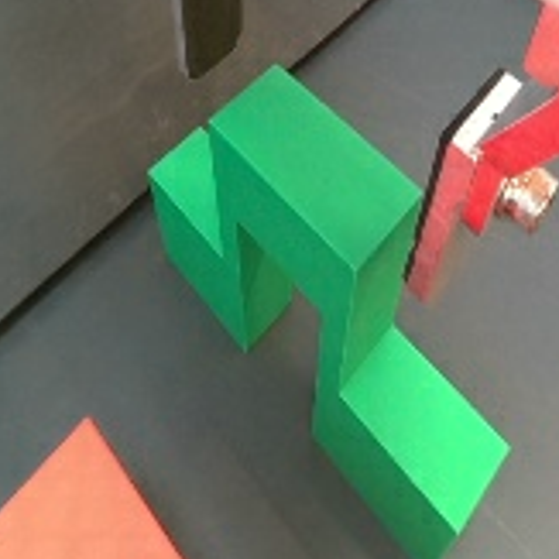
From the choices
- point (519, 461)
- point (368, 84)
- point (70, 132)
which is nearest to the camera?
point (519, 461)

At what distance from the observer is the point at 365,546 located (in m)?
0.210

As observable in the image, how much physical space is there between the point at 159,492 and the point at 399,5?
0.280 metres

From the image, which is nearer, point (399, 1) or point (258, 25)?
point (258, 25)

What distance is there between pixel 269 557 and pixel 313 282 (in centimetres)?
9.2

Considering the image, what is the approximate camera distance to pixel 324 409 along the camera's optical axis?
20.6cm

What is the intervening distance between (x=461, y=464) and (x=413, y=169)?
0.487 ft

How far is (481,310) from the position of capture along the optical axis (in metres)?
0.255

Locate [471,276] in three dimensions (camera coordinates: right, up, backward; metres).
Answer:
(0.094, 0.001, -0.263)

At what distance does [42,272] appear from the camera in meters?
0.250

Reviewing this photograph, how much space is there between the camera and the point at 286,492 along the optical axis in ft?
0.718

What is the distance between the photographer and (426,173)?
29.2 centimetres

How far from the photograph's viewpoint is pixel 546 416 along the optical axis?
23.2cm

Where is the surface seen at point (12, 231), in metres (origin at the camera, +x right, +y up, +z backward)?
(-0.121, 0.016, -0.241)

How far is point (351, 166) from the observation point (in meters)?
0.158

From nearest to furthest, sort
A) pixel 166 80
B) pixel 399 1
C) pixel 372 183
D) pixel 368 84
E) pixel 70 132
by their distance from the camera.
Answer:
pixel 372 183 < pixel 70 132 < pixel 166 80 < pixel 368 84 < pixel 399 1

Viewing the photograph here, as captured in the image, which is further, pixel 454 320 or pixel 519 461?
pixel 454 320

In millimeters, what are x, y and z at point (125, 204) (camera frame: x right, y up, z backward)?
(-78, 29, -269)

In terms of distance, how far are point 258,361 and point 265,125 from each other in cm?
10.1

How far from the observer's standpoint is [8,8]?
23.5 centimetres

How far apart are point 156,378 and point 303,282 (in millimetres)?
100

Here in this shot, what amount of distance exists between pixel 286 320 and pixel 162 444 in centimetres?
6.9

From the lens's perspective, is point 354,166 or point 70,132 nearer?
point 354,166
